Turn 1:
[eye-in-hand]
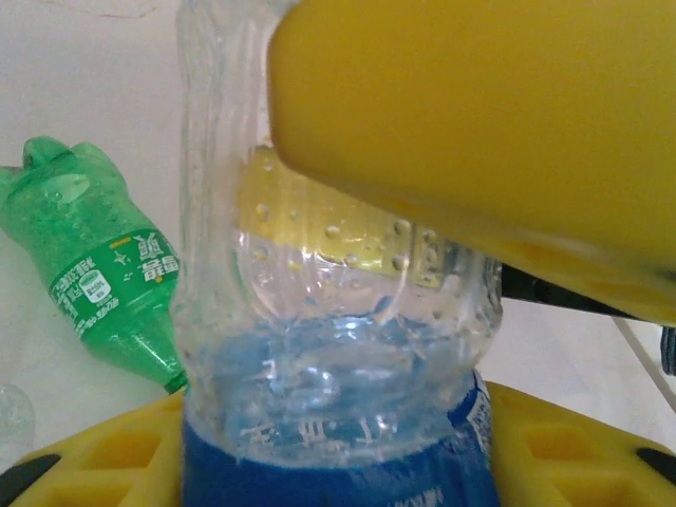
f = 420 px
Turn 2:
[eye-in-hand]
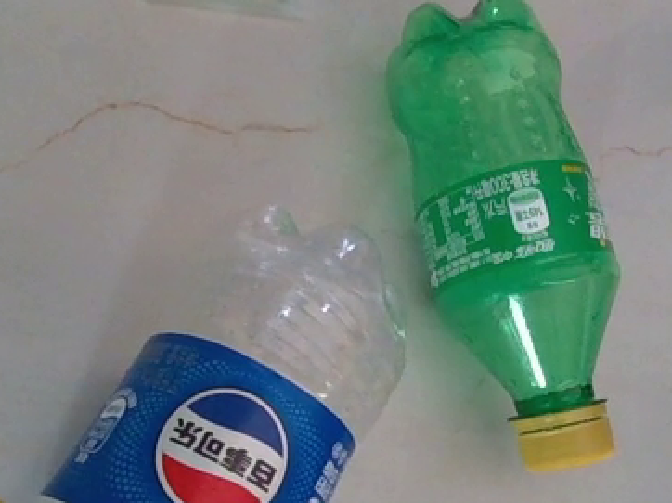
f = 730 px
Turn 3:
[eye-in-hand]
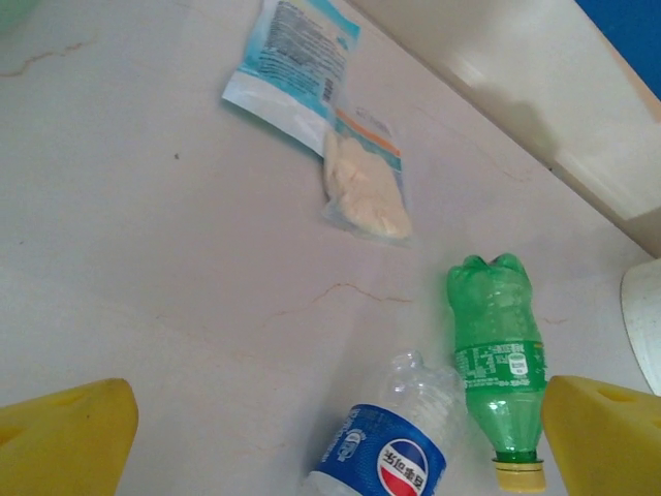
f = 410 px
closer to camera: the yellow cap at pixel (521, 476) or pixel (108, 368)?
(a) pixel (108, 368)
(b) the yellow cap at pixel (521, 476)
(a)

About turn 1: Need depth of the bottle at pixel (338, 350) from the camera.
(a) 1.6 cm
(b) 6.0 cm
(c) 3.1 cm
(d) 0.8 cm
(b)

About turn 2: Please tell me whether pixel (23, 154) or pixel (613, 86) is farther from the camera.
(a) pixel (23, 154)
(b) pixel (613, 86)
(b)

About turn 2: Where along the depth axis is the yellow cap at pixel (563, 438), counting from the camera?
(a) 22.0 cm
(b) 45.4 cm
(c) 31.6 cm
(a)

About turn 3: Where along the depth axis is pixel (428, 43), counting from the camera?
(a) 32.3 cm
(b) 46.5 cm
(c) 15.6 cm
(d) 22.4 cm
(b)

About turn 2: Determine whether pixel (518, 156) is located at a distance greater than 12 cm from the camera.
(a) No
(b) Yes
(b)

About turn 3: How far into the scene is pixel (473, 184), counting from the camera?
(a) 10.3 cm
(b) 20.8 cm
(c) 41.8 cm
(c)

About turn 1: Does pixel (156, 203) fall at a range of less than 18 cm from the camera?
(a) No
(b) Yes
(a)

